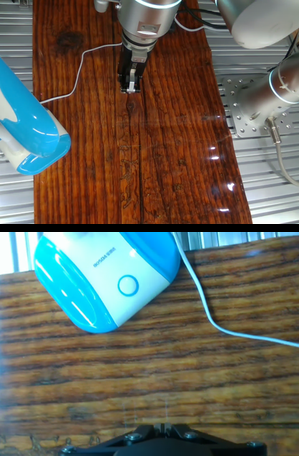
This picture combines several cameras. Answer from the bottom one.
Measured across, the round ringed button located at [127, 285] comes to 2.7 centimeters.
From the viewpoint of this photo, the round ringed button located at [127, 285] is 36.8 centimeters away.
